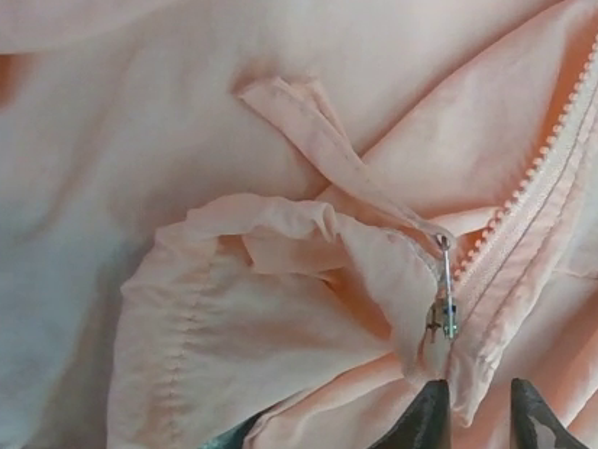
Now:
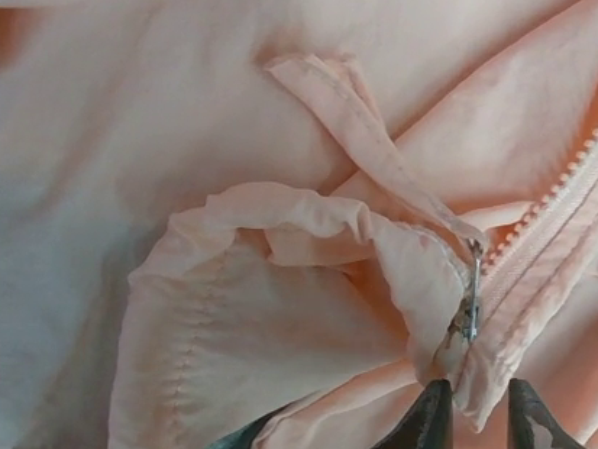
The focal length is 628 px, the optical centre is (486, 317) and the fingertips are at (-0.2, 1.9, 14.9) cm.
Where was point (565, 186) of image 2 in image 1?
[525, 191]
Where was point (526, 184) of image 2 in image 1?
[490, 191]
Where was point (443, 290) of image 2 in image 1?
[416, 280]
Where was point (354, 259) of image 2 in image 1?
[331, 267]
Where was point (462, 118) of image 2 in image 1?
[425, 133]
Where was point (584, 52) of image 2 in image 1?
[536, 67]
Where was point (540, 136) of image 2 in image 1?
[500, 146]
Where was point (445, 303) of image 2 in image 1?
[419, 293]
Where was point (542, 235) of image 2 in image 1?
[508, 239]
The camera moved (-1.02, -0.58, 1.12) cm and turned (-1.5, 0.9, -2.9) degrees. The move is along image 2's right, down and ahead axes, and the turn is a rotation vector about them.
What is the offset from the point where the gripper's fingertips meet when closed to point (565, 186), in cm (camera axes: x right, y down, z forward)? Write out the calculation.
Same point in image 1: (525, 191)
Lens distortion: small
Corrected for the turn = (525, 191) rotated by (1.5, -0.9, 2.9) degrees = (522, 176)
Disparity in x = 522 − 565 = -43 px
Pixels from centre = 522 − 486 = 36 px
Depth = (focal length × move right − pixels from centre × move ahead) ÷ disparity = (628 × (-1.02) − 36 × 1.12) ÷ (-43) = (-640.56 − 40.32) ÷ (-43) = -680.88 ÷ (-43) = 15.8 cm
Right of the camera = (x − centre x) × depth ÷ focal length = (565 − 486) × 15.8 ÷ 628 = 2.0 cm
Down from the camera = (y − centre y) × depth ÷ focal length = (186 − 317) × 15.8 ÷ 628 = -3.3 cm
Offset = (right, down, depth) − fingertips = (2.0, -3.3, 15.8) − (-0.2, 1.9, 14.9) = (2.2, -5.2, 0.9) cm
Between the fingers? no
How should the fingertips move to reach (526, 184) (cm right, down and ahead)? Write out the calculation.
Same point in image 1: (490, 191)
Lens distortion: small
Corrected for the turn = (490, 191) rotated by (1.5, -0.9, 2.9) degrees = (487, 174)
Disparity in x = 487 − 526 = -39 px
Pixels from centre = 487 − 486 = 1 px
Depth = (focal length × move right − pixels from centre × move ahead) ÷ disparity = (628 × (-1.02) − 1 × 1.12) ÷ (-39) = (-640.56 − 1.12) ÷ (-39) = -641.68 ÷ (-39) = 16.5 cm
Right of the camera = (x − centre x) × depth ÷ focal length = (526 − 486) × 16.5 ÷ 628 = 1.1 cm
Down from the camera = (y − centre y) × depth ÷ focal length = (184 − 317) × 16.5 ÷ 628 = -3.5 cm
Offset = (right, down, depth) − fingertips = (1.1, -3.5, 16.5) − (-0.2, 1.9, 14.9) = (1.3, -5.4, 1.6) cm
Between the fingers? no
